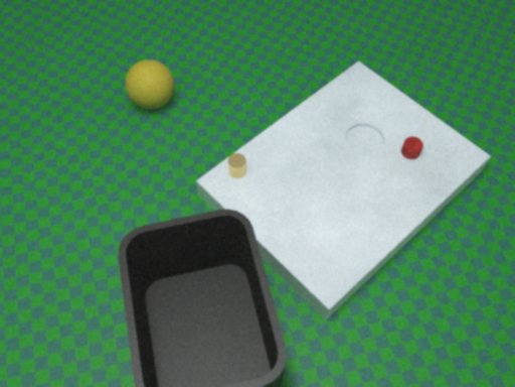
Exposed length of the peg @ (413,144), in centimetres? About 1.0 cm
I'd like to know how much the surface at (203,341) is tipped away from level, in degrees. About 0°
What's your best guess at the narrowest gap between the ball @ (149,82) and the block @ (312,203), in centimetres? About 7.7 cm
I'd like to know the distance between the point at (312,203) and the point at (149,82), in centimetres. About 15.9 cm
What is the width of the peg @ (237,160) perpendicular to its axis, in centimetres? About 1.3 cm
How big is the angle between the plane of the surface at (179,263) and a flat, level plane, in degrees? About 90°
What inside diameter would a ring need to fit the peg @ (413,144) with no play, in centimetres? About 1.4 cm
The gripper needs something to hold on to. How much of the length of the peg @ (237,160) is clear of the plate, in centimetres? About 1.4 cm
